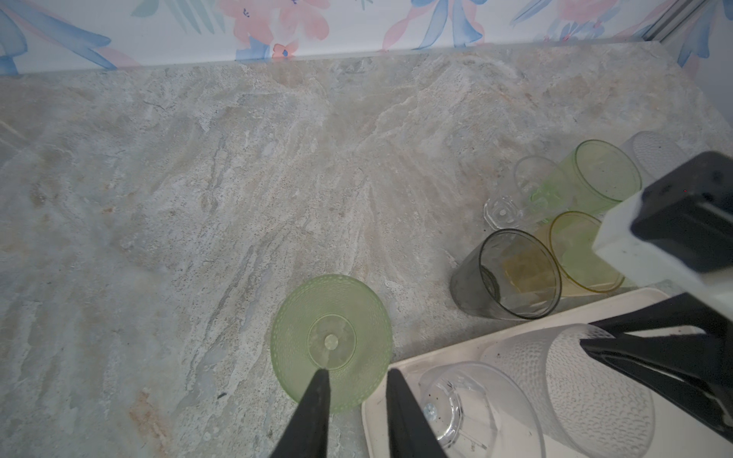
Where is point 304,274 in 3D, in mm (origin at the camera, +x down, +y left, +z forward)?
(41, 61, 277)

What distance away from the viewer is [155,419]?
0.219 metres

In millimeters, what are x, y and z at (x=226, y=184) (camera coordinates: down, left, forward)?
(-54, 158, 304)

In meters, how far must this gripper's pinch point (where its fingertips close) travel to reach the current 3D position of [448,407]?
0.200

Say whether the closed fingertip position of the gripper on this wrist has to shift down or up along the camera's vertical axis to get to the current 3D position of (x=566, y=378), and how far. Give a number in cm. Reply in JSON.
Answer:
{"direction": "down", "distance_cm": 3.8}

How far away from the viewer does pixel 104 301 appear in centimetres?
24.7

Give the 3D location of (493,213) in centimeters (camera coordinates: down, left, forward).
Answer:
(-2.3, -16.7, 32.5)

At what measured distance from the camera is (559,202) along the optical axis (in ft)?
0.952

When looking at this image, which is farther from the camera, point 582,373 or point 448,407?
point 448,407

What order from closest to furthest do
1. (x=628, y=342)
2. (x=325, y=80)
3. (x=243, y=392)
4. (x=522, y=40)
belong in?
1. (x=628, y=342)
2. (x=243, y=392)
3. (x=325, y=80)
4. (x=522, y=40)

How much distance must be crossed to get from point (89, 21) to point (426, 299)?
51.4 centimetres

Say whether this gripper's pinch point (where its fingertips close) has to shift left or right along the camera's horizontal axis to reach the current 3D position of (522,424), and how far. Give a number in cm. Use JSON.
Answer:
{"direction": "right", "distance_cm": 10.9}

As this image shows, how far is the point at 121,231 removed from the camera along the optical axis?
27.1cm

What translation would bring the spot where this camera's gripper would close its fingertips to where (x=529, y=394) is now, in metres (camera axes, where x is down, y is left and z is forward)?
(0.051, -0.115, 0.080)

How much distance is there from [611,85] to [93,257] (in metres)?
0.786

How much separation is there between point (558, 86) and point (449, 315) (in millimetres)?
429

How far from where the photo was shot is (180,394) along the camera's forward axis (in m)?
0.228

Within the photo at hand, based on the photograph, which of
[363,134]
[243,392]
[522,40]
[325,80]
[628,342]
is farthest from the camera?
[522,40]

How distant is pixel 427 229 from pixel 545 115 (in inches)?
11.45

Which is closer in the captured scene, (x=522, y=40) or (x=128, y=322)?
(x=128, y=322)

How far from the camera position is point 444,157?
14.04 inches

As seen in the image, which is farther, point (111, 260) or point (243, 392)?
point (111, 260)

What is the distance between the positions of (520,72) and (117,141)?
1.965 ft

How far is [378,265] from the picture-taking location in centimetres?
29.1

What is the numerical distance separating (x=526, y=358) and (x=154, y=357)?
313 millimetres

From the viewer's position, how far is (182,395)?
8.96 inches

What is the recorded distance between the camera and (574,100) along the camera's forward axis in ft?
1.413
